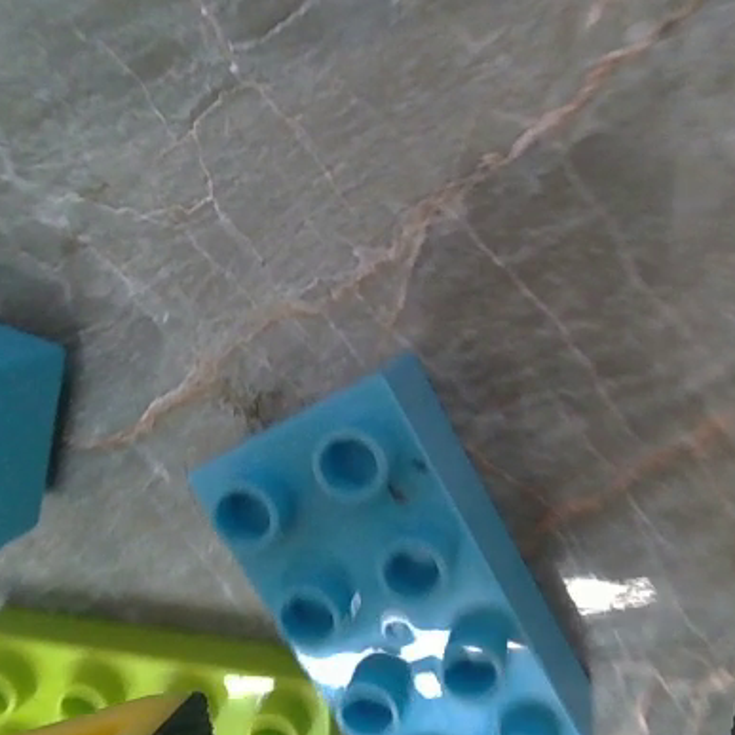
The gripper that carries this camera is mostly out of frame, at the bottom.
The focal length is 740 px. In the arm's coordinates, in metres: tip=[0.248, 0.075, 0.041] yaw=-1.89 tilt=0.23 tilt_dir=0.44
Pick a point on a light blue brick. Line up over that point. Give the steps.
Light blue brick: at (392, 608)
Going straight down, the gripper lands at: (478, 695)
Offset right in the picture ≈ -0.012 m
Offset up in the picture ≈ 0.011 m
Picture right, in the arm's axes = (cos(yaw), sin(yaw)) = (cos(-1.89), sin(-1.89)) = (-0.314, -0.949)
Picture up, in the arm's axes = (-sin(yaw), cos(yaw)) = (0.949, -0.314)
Move = offset right × picture right + offset up × picture up = -0.012 × (-0.314, -0.949) + 0.011 × (0.949, -0.314) = (0.014, 0.008) m
New position = tip + move = (0.248, 0.075) + (0.014, 0.008) = (0.262, 0.083) m
Length of the move = √(0.014² + 0.008²) = 0.016 m
Lined up to begin with (within 0.02 m)? 0.016 < 0.02, so yes
